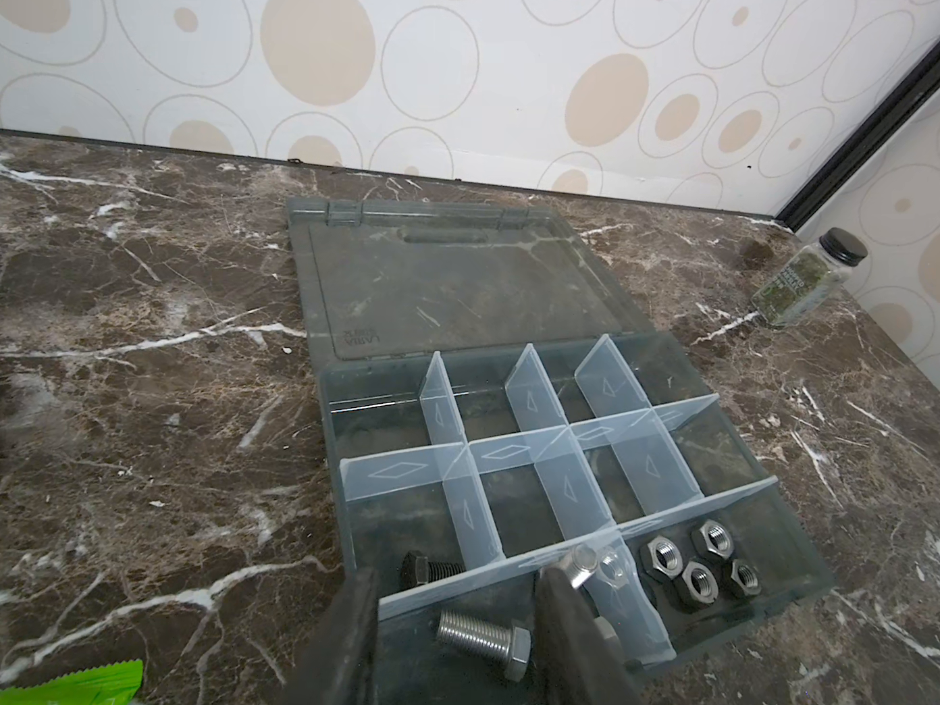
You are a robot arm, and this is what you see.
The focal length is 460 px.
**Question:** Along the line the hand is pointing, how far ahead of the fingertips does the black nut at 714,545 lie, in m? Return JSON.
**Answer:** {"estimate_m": 0.171}

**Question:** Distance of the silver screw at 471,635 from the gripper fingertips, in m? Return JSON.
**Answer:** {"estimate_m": 0.179}

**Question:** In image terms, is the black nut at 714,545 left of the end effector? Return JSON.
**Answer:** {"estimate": false}

